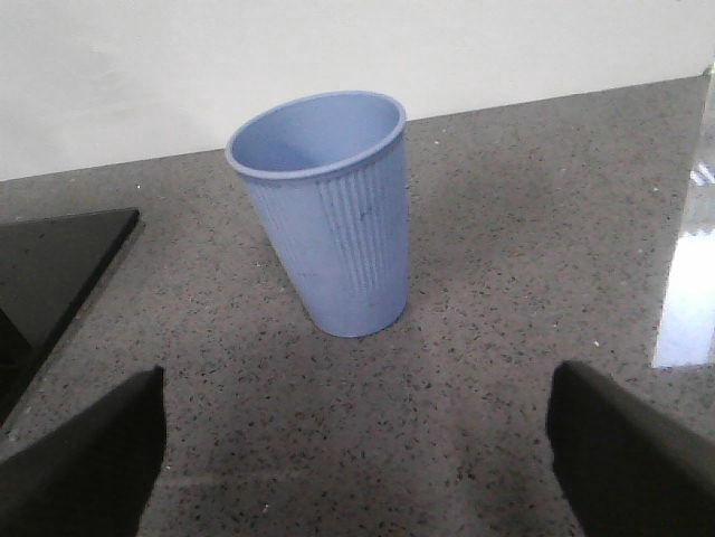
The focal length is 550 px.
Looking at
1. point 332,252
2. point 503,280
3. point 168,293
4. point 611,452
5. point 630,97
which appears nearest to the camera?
point 611,452

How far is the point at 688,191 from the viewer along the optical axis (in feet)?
1.102

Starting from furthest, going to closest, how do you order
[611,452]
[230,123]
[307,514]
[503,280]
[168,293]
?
[230,123], [168,293], [503,280], [307,514], [611,452]

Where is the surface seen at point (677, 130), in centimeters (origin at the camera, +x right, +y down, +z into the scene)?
(22.5, -9.0, 39.3)

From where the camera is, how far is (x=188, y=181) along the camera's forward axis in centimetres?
47.3

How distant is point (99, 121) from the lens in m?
0.512

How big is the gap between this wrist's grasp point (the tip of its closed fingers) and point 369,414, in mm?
137

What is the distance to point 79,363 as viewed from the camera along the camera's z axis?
1.025 ft

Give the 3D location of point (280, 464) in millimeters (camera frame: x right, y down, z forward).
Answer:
(-35, 89, 236)

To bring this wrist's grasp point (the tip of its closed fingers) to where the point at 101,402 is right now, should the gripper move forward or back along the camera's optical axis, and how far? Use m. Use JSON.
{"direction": "back", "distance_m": 0.024}

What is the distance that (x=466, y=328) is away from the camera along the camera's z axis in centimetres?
27.9

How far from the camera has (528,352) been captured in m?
0.260

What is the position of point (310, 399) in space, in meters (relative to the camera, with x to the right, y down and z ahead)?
(-0.025, 0.068, 0.260)

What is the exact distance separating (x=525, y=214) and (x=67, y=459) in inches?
12.34

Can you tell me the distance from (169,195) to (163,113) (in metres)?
0.094

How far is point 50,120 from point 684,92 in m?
0.550

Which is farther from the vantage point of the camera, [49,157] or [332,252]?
[49,157]

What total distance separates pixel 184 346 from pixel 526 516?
0.196 m

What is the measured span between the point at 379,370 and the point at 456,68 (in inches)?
11.82

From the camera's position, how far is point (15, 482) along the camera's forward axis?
6.9 centimetres

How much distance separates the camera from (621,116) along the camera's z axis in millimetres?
423

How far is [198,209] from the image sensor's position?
432 mm

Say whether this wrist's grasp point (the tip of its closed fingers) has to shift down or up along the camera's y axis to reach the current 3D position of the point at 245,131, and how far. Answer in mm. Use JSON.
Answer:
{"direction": "up", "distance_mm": 91}

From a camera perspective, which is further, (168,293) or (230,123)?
(230,123)

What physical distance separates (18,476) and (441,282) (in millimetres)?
256

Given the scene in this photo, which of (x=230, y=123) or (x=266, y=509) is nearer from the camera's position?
(x=266, y=509)

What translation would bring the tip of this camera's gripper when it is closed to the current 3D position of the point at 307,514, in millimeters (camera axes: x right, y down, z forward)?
(-22, 69, 99)
